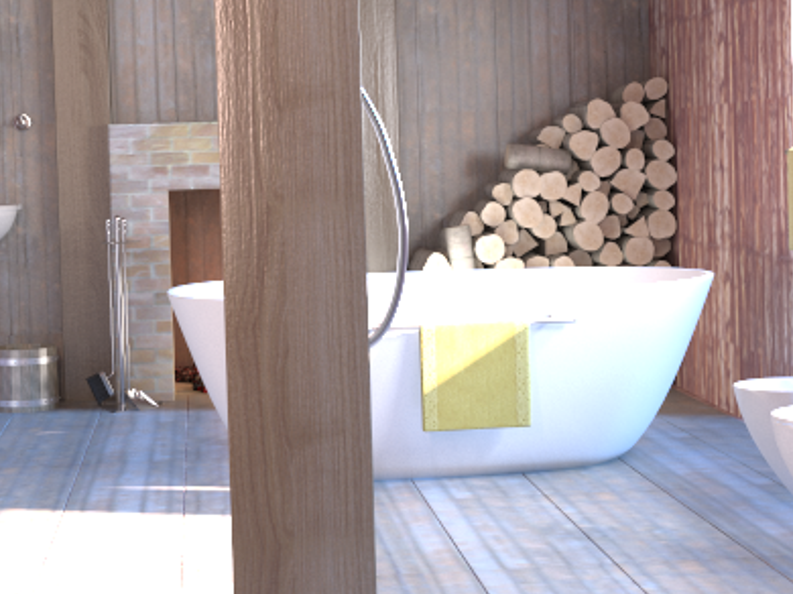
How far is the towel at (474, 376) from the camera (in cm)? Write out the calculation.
Endpoints: (474, 322), (474, 429)
True size ≈ 35.3 cm
Size in pixels = 429 − 322 = 107 px
Focal length ≈ 1800 px
Distance from the camera = focal length × true size / size in pixels = 1800 × 35.3 / 107 = 593.8 cm
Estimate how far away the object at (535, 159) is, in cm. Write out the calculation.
Endpoints: (504, 155), (574, 162)
True size ≈ 32.7 cm
Size in pixels = √((574 − 504)² + (162 − 155)²) = 70 px
Distance from the camera = focal length × true size / size in pixels = 1800 × 32.7 / 70 = 840.9 cm
